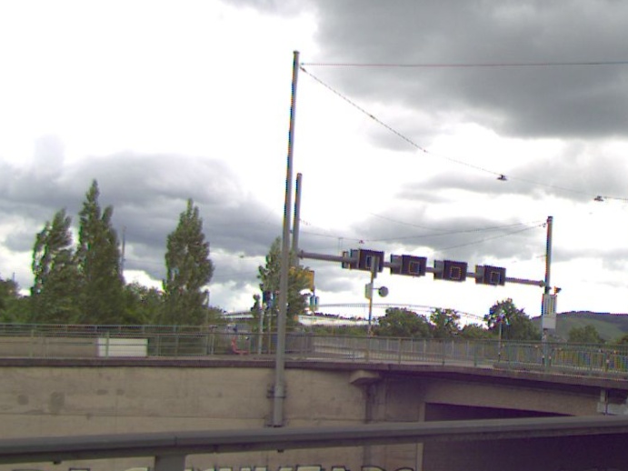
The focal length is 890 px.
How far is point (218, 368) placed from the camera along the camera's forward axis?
3472 centimetres

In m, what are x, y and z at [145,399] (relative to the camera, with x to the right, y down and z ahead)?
(-6.10, 5.84, 33.62)

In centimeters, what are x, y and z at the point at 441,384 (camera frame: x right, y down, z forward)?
(524, 586, 3621)

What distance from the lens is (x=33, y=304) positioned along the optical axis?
42693mm

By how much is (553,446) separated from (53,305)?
2398 centimetres

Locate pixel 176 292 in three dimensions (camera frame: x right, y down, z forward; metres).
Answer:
(-6.62, 2.74, 45.19)

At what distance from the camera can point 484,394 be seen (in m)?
33.2

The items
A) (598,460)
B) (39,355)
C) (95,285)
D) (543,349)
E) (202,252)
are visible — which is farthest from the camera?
(95,285)

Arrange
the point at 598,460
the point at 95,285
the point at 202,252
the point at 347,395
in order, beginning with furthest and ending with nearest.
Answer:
the point at 95,285
the point at 202,252
the point at 598,460
the point at 347,395

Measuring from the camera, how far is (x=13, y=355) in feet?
105

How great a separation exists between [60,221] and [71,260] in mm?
6603

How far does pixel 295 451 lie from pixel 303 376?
2881mm

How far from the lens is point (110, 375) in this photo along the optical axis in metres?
33.2

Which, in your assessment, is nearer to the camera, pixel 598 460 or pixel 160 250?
pixel 598 460

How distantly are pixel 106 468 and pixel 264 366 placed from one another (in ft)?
22.4

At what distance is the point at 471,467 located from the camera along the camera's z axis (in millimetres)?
38162

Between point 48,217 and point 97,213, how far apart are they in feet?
23.3

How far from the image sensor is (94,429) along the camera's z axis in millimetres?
32811

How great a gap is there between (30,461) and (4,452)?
889mm

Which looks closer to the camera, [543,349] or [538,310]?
[543,349]

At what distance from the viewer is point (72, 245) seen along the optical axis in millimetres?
50568

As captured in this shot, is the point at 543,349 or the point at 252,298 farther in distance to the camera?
the point at 252,298

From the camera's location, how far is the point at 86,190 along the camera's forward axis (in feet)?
166
